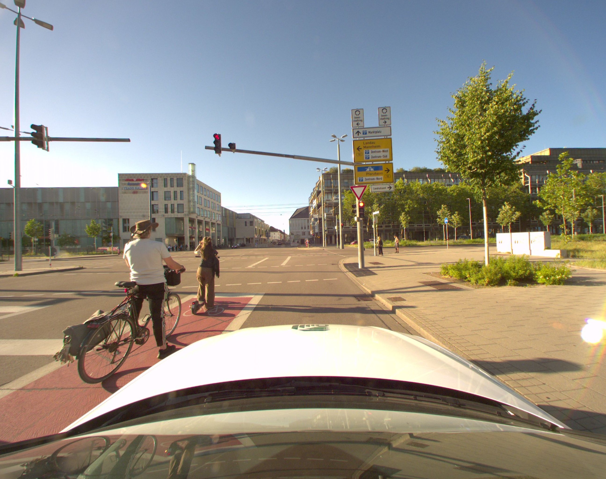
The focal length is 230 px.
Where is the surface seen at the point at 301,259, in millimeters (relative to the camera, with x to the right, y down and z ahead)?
(-442, 1570, 16612)

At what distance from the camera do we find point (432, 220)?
68291 mm

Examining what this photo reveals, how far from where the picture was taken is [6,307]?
17.6 ft

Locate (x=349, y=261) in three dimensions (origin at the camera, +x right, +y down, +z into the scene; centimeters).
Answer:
(273, 147, 1467)

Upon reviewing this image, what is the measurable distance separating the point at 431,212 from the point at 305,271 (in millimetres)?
60420

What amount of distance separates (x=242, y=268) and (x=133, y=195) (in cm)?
6606

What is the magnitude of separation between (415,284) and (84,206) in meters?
82.0

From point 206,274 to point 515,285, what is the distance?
774 cm

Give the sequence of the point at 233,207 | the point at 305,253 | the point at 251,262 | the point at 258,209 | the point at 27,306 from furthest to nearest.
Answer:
the point at 258,209
the point at 233,207
the point at 305,253
the point at 251,262
the point at 27,306

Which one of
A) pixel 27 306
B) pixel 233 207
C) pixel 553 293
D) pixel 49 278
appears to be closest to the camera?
pixel 553 293

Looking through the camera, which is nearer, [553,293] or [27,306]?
[553,293]

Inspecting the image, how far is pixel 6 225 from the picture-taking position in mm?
58119

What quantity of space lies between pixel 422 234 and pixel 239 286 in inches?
3004

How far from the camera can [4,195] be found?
191 feet

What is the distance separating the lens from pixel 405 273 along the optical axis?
883 centimetres

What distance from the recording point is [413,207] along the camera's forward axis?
5381 centimetres

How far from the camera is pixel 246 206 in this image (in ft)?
111

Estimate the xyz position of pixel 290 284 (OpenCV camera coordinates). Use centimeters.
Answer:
(-58, 155, 767)

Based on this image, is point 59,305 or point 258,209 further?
point 258,209

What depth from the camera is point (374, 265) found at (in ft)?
38.7

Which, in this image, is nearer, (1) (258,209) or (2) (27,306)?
(2) (27,306)

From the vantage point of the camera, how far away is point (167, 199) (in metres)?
61.9

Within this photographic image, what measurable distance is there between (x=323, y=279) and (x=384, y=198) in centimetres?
6385
